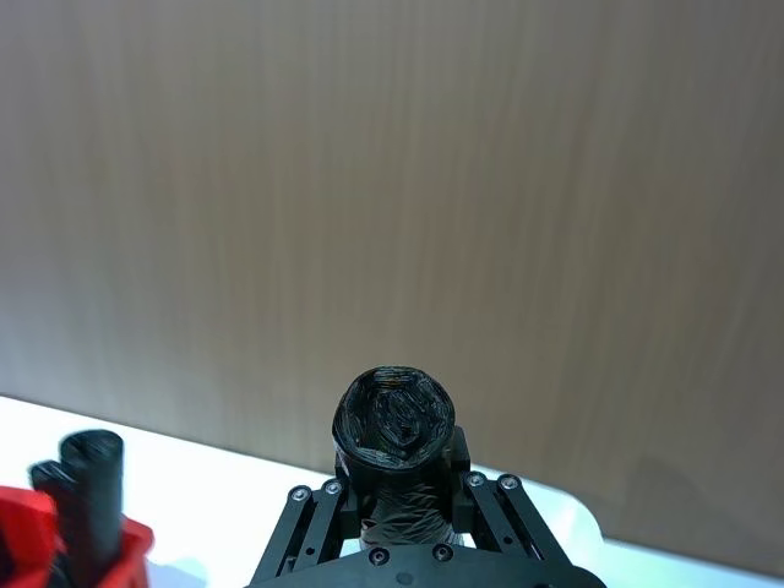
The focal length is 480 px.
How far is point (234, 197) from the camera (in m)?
0.429
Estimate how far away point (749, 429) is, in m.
0.402
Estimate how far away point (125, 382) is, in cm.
55.3
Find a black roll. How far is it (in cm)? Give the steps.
Position in the image: (393, 425)
Opposite edges: (338, 457), (449, 456)
Span in the image = sqrt((449 - 338)^2 + (457 - 456)^2) = 111 px
Real span ≈ 3.1 cm
Distance from the camera = focal length * real span / span in the image = 480 * 3.1 / 111 = 13.4 cm
